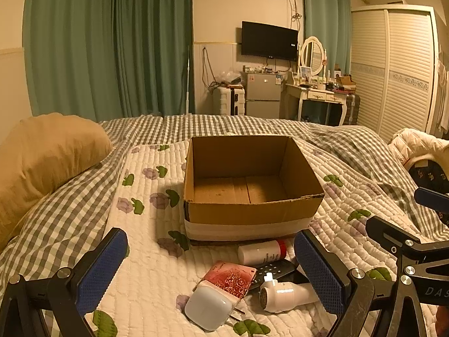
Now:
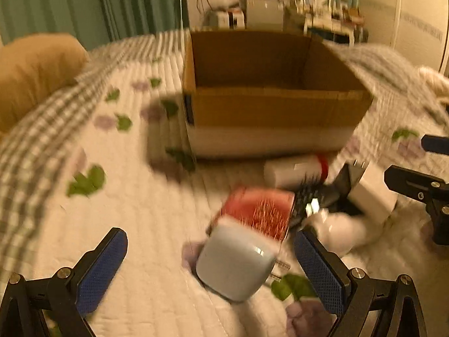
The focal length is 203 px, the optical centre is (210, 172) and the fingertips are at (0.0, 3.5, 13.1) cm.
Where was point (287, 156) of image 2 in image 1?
[255, 241]
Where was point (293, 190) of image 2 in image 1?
[256, 266]
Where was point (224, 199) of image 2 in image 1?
[207, 271]
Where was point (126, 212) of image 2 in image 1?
[142, 272]
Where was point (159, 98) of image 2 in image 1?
[164, 187]
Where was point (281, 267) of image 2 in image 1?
[242, 315]
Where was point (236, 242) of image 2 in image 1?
[210, 295]
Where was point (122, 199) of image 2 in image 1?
[140, 264]
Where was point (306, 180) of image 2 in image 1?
[267, 258]
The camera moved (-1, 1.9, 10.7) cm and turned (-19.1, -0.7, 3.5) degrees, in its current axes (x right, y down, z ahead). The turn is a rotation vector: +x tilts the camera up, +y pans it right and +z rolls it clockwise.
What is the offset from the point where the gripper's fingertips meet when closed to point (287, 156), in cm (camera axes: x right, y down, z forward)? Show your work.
Match in image 1: (255, 241)
Lens distortion: small
Without the rotation = (255, 241) rotated by (19.1, 0.7, -3.5) degrees = (257, 168)
Disparity in x = 257 − 287 = -30 px
Pixels from centre = 257 − 210 = 47 px
Depth = (focal length × move right − pixels from centre × move ahead) / disparity = (203 × (-1) − 47 × 10.7) / (-30) = (-203 − 502.9) / (-30) = -705.9 / (-30) = 23.5 cm
Right of the camera ≈ 9.4 cm
Down from the camera ≈ -2.0 cm
Offset = (right, down, depth) − fingertips = (9.4, -2.0, 23.5) − (0.0, 3.5, 13.1) = (9.4, -5.5, 10.4) cm
Is that point where the fingertips would close? no
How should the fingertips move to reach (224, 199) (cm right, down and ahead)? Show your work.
Match in image 1: (207, 271)
Lens distortion: small
Without the rotation = (207, 271) rotated by (19.1, 0.7, -3.5) degrees = (213, 197)
Disparity in x = 213 − 224 = -11 px
Pixels from centre = 213 − 210 = 3 px
Depth = (focal length × move right − pixels from centre × move ahead) / disparity = (203 × (-1) − 3 × 10.7) / (-11) = (-203 − 32.1) / (-11) = -235.1 / (-11) = 21.4 cm
Right of the camera = (x − centre x) × depth / focal length = (224 − 210) × 21.4 / 203 = 1.5 cm
Down from the camera = (y − centre y) × depth / focal length = (199 − 172) × 21.4 / 203 = 2.8 cm
Offset = (right, down, depth) − fingertips = (1.5, 2.8, 21.4) − (0.0, 3.5, 13.1) = (1.5, -0.7, 8.3) cm
Is that point where the fingertips would close? no
